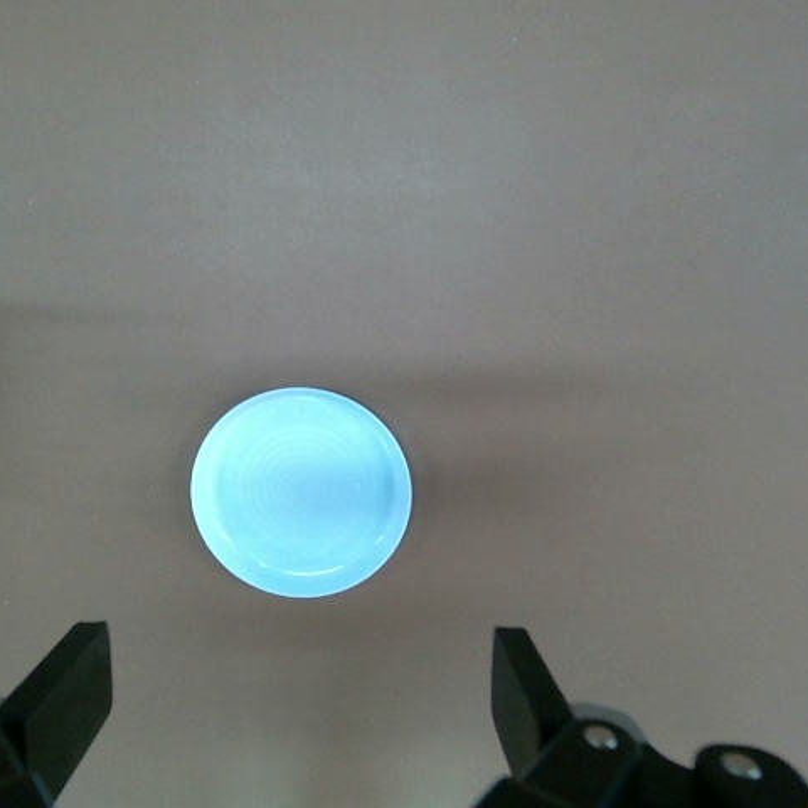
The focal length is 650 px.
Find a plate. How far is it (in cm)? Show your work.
Position in the image: (300, 483)
Edge pixels: (191, 492), (411, 492)
Size in the image = 411 - 191 = 220 px
True size: about 18.6 cm
Distance from the camera = focal length * true size / size in the image = 650 * 18.6 / 220 = 55.0 cm
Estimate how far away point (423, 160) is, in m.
0.505
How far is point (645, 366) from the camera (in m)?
0.532
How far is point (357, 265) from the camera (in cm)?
52.2
